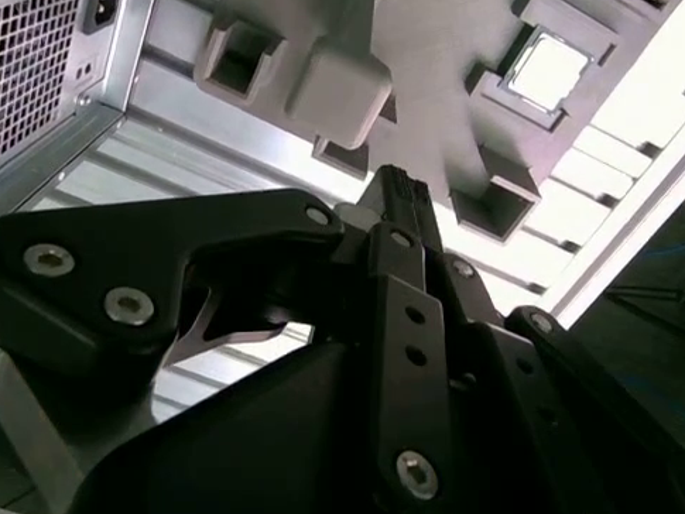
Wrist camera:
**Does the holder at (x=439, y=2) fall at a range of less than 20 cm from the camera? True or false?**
false

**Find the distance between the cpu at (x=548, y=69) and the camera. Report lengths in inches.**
Its depth is about 11.6 in.

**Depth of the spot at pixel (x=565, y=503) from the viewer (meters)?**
0.068 m, roughly.

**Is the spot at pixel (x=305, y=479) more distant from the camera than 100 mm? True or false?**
false

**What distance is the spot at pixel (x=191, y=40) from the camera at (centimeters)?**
31.5 cm or so.

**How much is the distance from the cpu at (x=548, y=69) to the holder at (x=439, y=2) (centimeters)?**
It comes to 6.9 cm.

